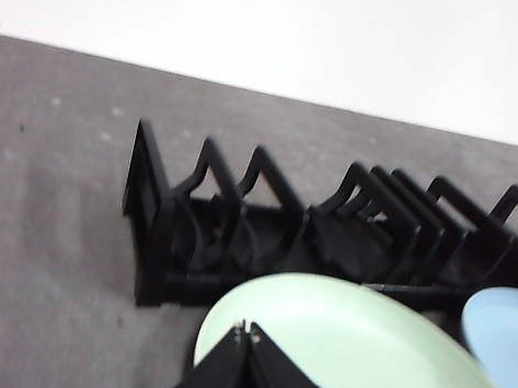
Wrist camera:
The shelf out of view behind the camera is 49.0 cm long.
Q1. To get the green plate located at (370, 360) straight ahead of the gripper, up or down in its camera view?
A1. That's a move down.

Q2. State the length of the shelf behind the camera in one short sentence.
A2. The shelf is 49.0 cm long.

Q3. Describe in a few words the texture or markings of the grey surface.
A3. Mottled grey with small pale flecks

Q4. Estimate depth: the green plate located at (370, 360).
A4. The green plate located at (370, 360) sits about 0.344 metres away.

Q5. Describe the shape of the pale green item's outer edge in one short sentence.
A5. Its visible edge is smoothly curved and rounded.

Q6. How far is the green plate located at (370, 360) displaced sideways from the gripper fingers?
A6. I'd say 0.086 metres right.

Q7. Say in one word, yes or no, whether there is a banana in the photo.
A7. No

